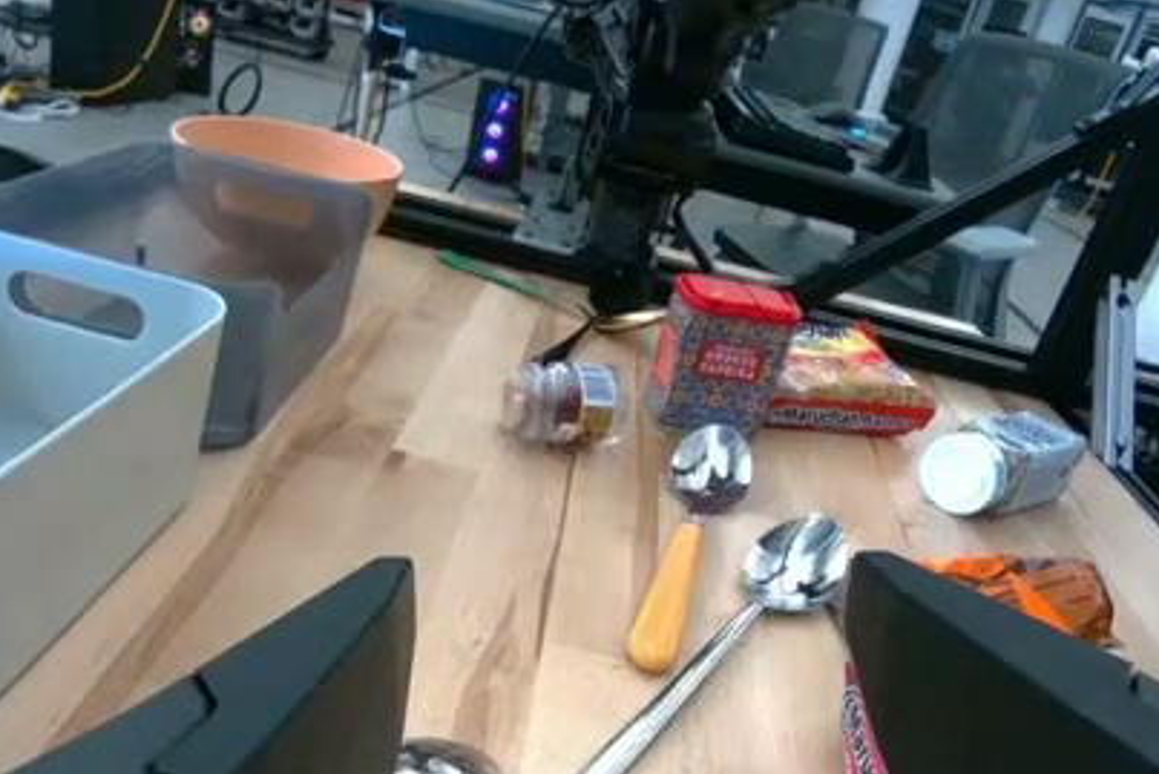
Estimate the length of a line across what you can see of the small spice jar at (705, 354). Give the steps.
Real span ~ 6.8 cm
Edge pixels: (660, 344), (778, 372)
Span in the image = sqrt((778 - 660)**2 + (372 - 344)**2) = 121 px
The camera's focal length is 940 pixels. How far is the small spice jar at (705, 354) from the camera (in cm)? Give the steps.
Depth = focal length * real span / span in the image = 940 * 6.8 / 121 = 52.8 cm
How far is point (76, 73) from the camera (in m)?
4.467
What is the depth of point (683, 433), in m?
0.535
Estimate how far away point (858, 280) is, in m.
0.717
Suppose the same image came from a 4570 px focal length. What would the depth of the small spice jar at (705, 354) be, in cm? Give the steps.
Depth = focal length * real span / span in the image = 4570 * 6.8 / 121 = 256.8 cm
